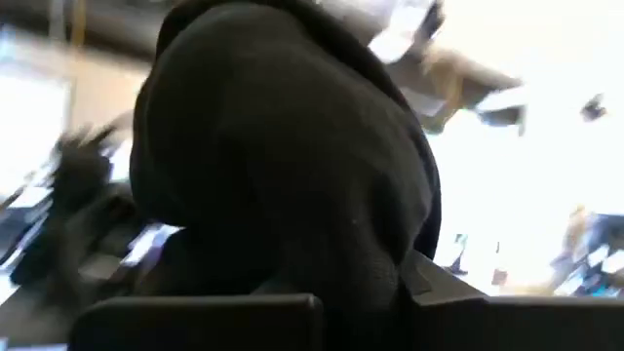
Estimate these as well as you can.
Q1. please estimate depth for point 242,322
Use cm.
A1. 3.4

Q2. please estimate depth for the dark cloth at 284,175
Use cm.
A2. 7.7

Q3. please estimate depth for point 405,308
Use cm.
A3. 6.0

Q4. please estimate depth for point 385,194
Use cm.
A4. 7.6

Q5. please estimate depth for point 398,231
Use cm.
A5. 7.6

Q6. please estimate depth for point 63,194
Use cm.
A6. 30.0

